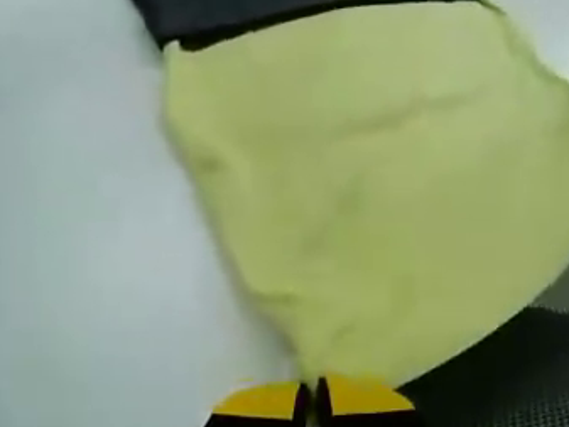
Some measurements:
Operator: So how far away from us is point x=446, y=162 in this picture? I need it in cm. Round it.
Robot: 20
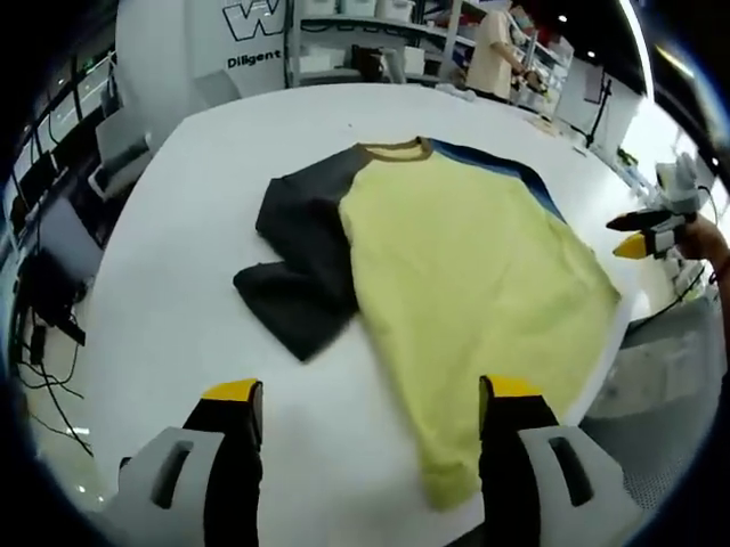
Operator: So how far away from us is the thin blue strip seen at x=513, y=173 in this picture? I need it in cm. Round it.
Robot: 35
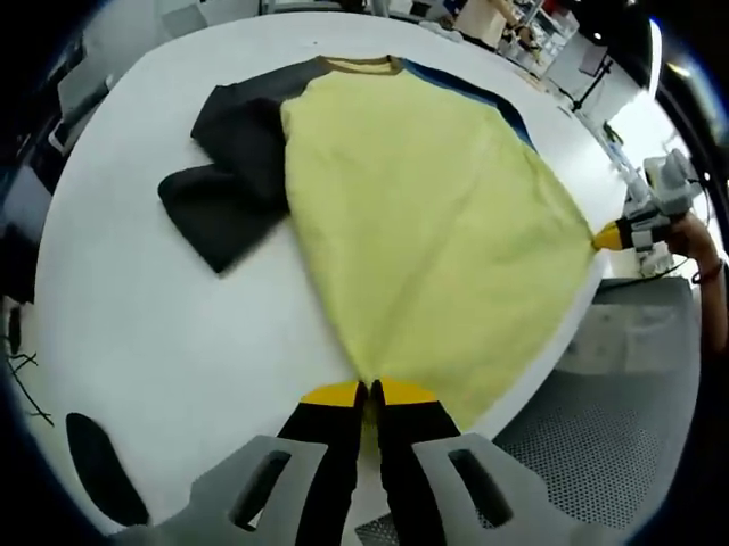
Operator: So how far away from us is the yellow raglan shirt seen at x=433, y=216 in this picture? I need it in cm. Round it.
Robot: 17
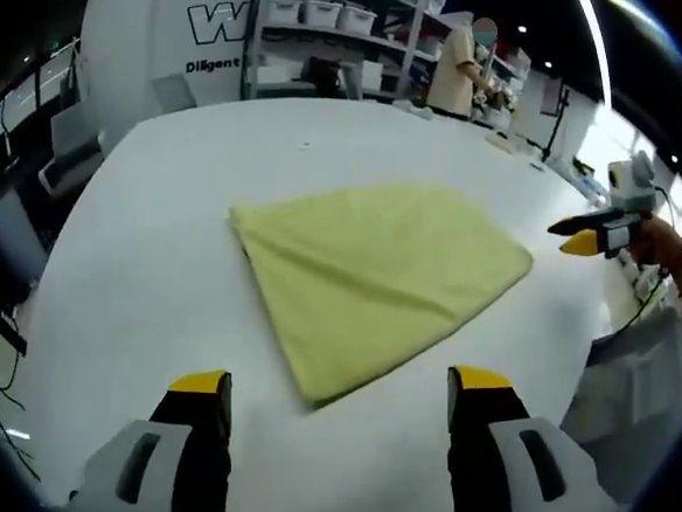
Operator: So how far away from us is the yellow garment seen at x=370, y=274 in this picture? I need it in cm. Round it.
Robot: 23
